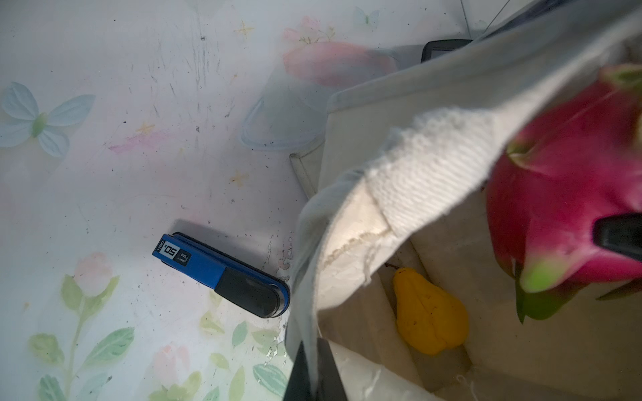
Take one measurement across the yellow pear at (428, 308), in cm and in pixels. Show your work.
Real size ≈ 6.1 cm
Edges: (405, 341), (442, 289)
Size in the image = √((442 - 405)² + (341 - 289)²) = 64 px
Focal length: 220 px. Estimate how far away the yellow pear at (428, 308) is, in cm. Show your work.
Distance from the camera = focal length × real size / size in the image = 220 × 6.1 / 64 = 21.0 cm
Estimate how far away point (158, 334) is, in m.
0.251
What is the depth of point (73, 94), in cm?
29.4
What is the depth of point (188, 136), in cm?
29.3
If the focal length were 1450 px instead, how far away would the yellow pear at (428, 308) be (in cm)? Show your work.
Distance from the camera = focal length × real size / size in the image = 1450 × 6.1 / 64 = 138.2 cm
